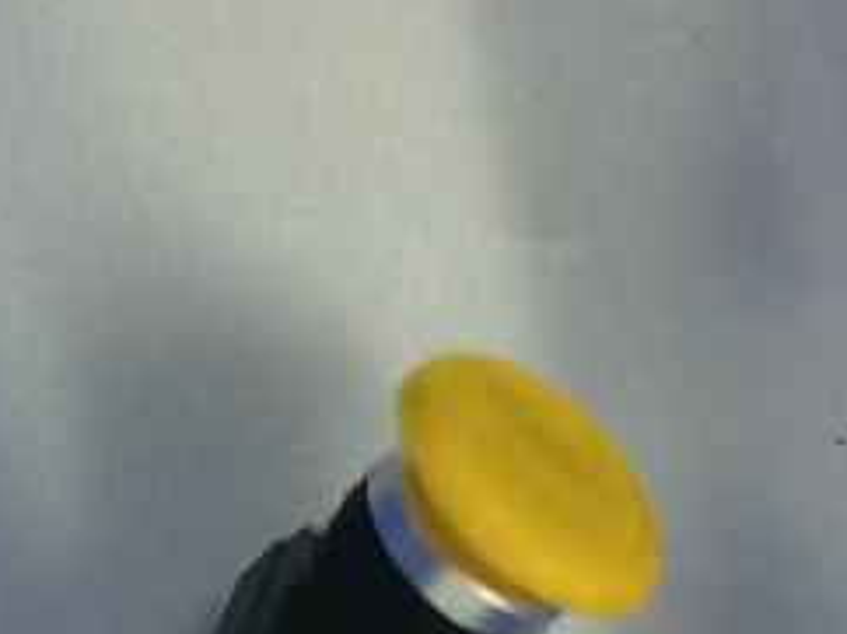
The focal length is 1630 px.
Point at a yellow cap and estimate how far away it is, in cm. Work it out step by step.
Pixel: (523, 485)
Edges: (401, 416), (661, 568)
Apparent size = sqrt((661 - 401)**2 + (568 - 416)**2) = 301 px
Real size ~ 3.5 cm
Depth = focal length * real size / apparent size = 1630 * 3.5 / 301 = 19.0 cm
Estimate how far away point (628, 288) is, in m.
0.240
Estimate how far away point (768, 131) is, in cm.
23.9
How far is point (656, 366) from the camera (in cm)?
24.2
